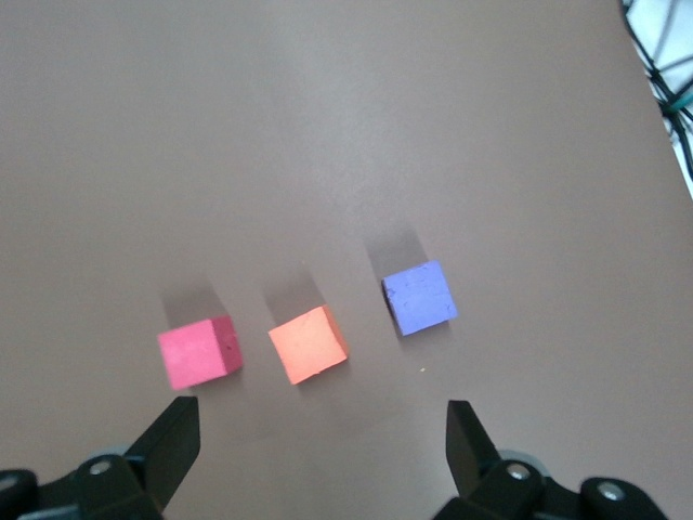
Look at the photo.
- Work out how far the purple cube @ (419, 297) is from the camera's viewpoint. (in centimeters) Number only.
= 42.6
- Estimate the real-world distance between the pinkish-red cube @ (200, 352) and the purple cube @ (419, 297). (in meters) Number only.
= 0.231
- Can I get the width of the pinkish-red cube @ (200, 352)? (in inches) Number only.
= 3.1
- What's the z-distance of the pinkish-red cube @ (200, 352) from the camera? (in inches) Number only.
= 16.9
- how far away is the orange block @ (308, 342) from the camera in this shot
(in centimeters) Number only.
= 42.7
